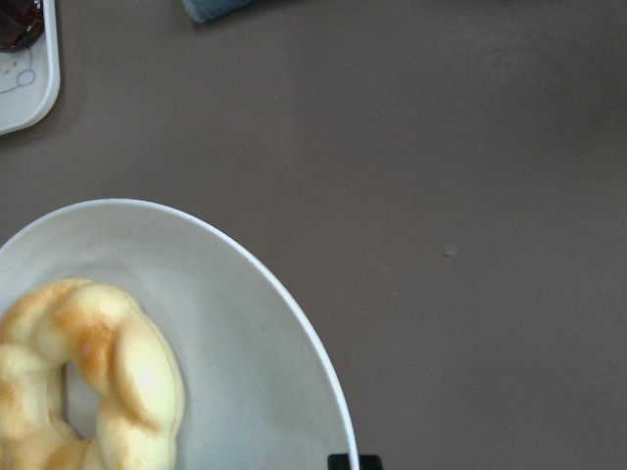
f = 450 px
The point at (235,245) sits 16.3 cm from the camera.
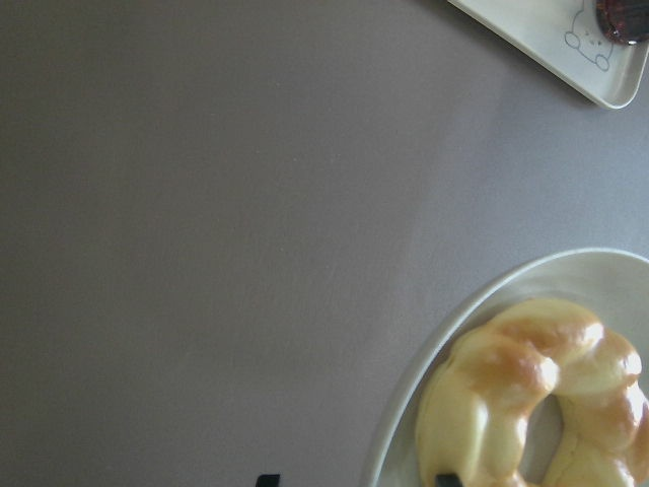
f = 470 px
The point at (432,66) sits 35.2 cm from the camera.
